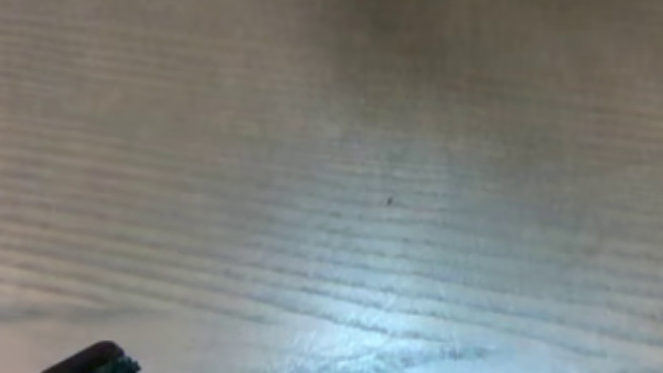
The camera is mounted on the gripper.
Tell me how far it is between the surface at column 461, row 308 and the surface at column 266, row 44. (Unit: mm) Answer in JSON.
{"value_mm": 129}
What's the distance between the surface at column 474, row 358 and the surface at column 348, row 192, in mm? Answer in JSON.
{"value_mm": 84}
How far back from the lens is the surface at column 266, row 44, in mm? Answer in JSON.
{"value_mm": 248}
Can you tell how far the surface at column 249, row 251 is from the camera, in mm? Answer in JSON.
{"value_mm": 258}
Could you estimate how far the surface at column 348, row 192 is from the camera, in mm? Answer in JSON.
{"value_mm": 248}
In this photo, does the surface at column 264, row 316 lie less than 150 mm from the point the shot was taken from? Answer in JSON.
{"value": false}
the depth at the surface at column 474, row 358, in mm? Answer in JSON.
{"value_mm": 246}
